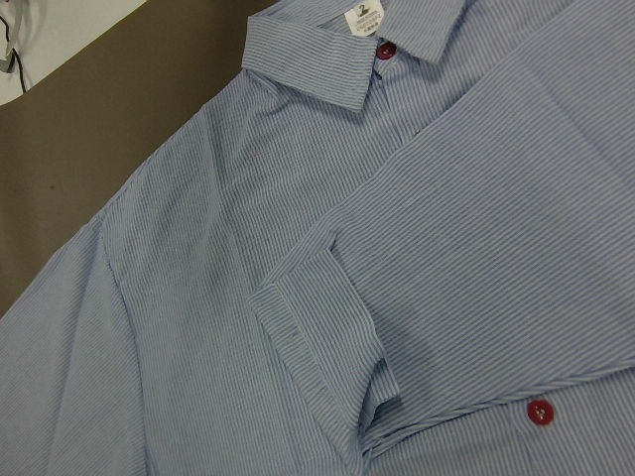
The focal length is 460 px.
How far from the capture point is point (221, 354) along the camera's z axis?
322 millimetres

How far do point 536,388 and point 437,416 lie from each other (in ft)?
0.181

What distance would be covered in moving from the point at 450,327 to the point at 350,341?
0.194ft

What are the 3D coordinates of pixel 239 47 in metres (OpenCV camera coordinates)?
(-0.062, -0.150, 0.362)

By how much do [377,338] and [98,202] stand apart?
272 millimetres

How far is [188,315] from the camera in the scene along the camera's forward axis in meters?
0.336

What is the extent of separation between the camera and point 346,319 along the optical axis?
0.940 feet

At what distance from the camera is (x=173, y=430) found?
1.071 ft

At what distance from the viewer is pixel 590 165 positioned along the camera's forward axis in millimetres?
248

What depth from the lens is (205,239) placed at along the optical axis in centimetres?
34.1

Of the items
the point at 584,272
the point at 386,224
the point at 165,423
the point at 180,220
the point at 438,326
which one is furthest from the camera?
the point at 180,220

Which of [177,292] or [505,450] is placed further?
[177,292]

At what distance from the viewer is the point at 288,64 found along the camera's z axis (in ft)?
1.084

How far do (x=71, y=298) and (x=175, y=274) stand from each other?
4.25 inches

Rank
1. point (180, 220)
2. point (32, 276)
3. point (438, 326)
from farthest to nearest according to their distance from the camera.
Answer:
point (32, 276) → point (180, 220) → point (438, 326)

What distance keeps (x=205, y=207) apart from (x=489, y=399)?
9.17 inches

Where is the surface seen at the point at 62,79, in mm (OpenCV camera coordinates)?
(-246, -150, 438)

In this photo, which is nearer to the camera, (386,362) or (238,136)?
(386,362)

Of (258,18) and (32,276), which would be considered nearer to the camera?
(258,18)

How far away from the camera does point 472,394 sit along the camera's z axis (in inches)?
9.91

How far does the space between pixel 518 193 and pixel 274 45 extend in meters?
0.202

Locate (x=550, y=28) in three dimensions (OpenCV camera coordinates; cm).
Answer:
(13.6, -12.2, 26.8)

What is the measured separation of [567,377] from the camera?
23.5 centimetres
